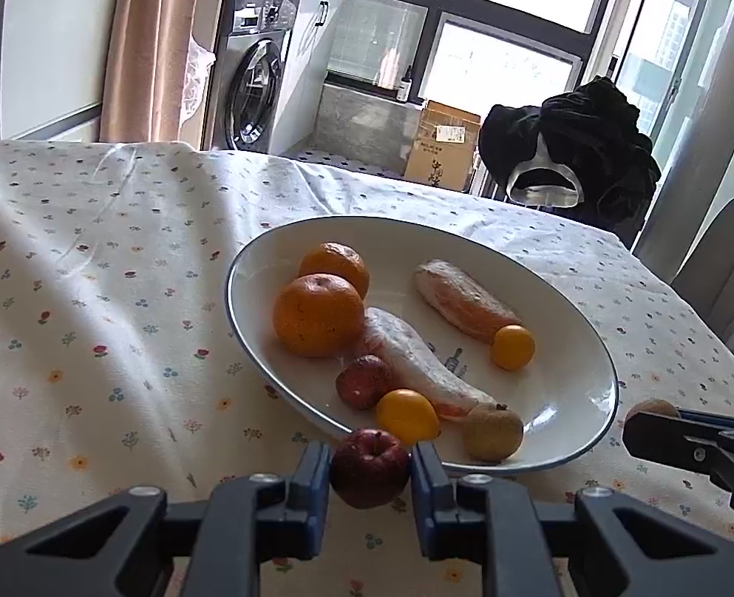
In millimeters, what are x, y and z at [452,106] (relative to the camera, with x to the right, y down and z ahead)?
(423, -959, 2602)

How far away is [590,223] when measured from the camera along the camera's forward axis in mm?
1218

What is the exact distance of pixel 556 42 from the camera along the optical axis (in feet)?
8.142

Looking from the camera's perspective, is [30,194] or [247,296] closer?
[247,296]

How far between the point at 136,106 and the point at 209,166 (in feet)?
2.785

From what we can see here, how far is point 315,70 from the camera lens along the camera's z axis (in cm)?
251.9

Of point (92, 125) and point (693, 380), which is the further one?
point (92, 125)

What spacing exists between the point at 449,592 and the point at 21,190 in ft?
1.326

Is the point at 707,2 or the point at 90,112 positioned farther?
the point at 707,2

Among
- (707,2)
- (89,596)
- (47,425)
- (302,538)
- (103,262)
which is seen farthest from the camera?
(707,2)

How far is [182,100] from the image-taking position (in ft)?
4.516

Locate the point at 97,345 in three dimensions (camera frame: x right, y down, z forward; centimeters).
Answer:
(-12.6, 2.1, 23.5)

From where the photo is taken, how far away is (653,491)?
0.258 metres

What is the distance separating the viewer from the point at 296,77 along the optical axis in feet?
7.586

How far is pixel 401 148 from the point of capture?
2.876 meters

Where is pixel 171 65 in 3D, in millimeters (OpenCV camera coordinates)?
(-466, -561, 1177)

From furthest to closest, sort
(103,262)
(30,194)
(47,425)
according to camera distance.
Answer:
(30,194), (103,262), (47,425)

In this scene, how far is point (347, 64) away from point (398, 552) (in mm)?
2929

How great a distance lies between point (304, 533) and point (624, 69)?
2.311 m

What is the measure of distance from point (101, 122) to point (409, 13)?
2031 mm

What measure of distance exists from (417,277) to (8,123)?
867 mm

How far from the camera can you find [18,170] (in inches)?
15.50

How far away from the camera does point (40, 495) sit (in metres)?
0.175
